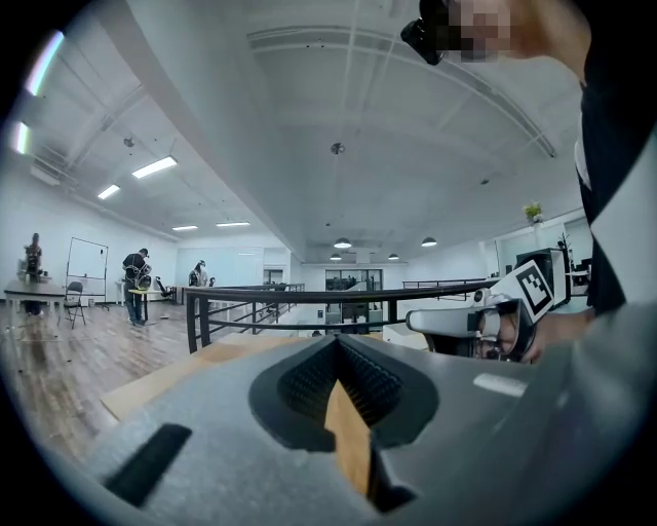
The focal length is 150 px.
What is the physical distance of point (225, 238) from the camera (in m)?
5.17

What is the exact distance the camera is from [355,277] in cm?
768.3

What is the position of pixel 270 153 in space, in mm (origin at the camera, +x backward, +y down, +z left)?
(-2123, -1708, 1027)

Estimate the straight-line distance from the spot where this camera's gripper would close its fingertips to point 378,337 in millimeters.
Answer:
855

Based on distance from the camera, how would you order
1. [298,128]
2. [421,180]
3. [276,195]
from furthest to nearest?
[421,180] > [276,195] > [298,128]

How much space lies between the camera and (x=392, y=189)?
12.650 ft

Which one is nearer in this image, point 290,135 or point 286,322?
point 290,135

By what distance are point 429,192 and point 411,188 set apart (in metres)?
0.64

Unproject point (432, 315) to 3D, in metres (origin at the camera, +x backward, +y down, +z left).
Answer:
(-0.139, 0.059, -0.102)

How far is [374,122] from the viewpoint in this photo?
2.07 m

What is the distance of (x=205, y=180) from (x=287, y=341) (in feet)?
14.92

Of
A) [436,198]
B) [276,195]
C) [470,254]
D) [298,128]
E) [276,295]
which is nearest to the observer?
[276,295]

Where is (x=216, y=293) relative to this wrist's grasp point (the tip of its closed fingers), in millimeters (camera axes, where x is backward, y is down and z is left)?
(-847, 198, 866)

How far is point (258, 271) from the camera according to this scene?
16.745 ft

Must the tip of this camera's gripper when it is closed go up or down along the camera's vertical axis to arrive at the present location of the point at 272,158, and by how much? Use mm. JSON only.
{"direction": "up", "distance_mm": 1737}

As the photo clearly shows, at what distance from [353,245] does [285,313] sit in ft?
15.13

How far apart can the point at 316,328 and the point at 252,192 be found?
190.9 centimetres

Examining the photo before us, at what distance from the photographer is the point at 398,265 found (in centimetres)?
761.8

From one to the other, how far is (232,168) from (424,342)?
214.4cm

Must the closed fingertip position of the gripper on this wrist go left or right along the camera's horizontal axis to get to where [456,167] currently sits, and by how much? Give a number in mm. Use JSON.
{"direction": "right", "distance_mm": 2825}

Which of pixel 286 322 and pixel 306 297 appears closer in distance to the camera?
pixel 306 297

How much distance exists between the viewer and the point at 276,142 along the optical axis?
2.22 metres

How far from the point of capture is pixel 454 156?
2441mm

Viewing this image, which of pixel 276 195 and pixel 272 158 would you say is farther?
pixel 276 195

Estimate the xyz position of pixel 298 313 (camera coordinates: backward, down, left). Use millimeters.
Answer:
(-4917, 1830, 1188)

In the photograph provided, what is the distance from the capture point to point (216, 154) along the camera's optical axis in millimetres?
1049

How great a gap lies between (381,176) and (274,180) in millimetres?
2440
